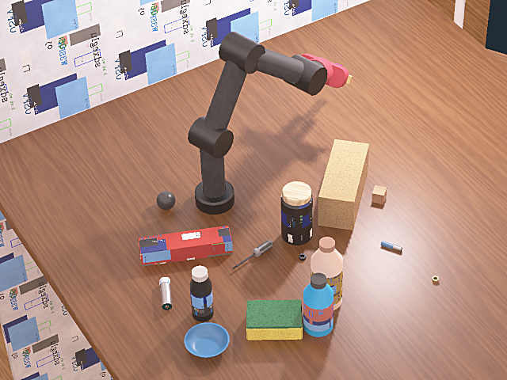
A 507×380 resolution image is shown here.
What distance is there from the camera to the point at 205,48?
3.169 metres

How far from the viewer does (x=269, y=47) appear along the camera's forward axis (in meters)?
3.236

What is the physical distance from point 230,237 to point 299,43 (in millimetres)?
703

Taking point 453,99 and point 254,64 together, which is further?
point 453,99

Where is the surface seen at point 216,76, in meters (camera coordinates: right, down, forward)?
(-0.086, -0.264, 3.163)

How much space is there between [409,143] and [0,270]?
1027 mm

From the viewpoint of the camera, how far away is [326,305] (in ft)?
8.293

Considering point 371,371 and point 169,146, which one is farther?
point 169,146

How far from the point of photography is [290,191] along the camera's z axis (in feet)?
8.818

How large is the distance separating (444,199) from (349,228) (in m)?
0.221

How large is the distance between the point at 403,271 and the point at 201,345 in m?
0.437

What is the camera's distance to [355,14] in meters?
3.323

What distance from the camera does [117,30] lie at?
9.830ft

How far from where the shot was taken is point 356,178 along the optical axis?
9.118 ft

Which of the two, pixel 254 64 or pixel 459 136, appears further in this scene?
pixel 459 136

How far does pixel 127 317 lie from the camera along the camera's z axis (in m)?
2.630

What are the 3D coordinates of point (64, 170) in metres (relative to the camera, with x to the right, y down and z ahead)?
(-0.409, -0.042, 2.941)
